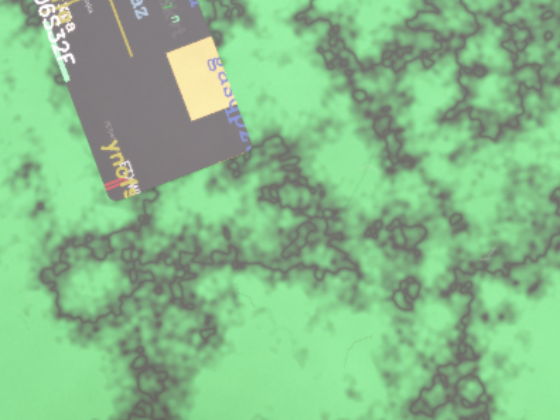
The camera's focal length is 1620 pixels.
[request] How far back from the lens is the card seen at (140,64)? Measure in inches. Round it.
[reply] In this image, the depth of the card seen at (140,64) is roughly 23 inches.
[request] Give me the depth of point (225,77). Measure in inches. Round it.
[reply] The camera is separated from point (225,77) by 23 inches.
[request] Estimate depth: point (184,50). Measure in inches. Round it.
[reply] The estimated depth of point (184,50) from the camera is 23 inches.
